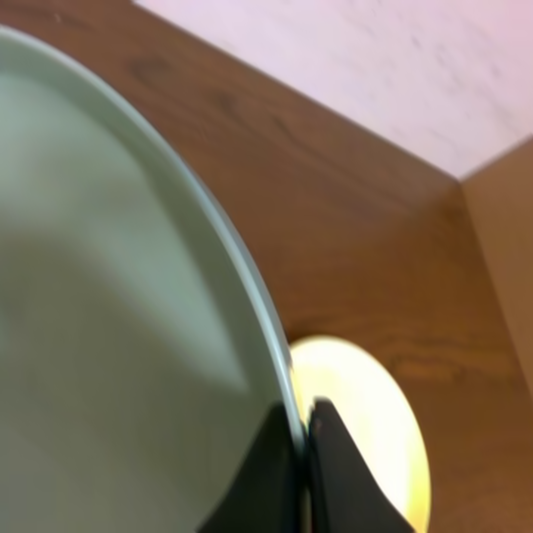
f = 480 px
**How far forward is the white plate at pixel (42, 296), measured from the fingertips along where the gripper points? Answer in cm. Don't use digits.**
Four centimetres.

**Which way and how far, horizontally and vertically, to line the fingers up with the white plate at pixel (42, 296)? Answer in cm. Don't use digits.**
Left: seven centimetres / up: one centimetre.

